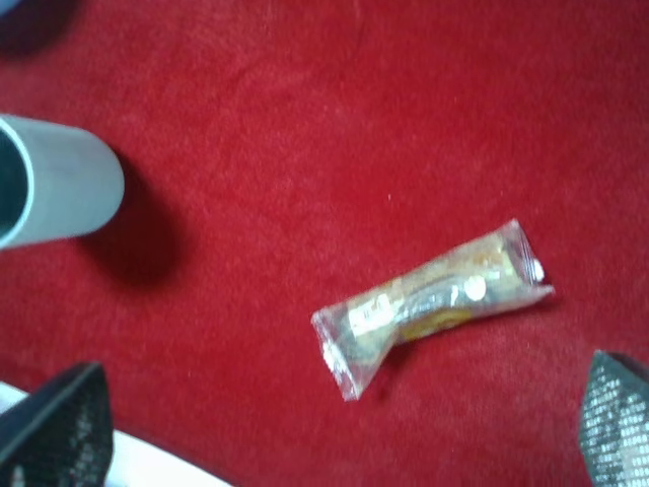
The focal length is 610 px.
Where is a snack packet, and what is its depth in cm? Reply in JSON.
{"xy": [492, 274], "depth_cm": 33.0}
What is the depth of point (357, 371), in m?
0.35
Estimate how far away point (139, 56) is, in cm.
38.8
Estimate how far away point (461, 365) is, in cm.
37.3
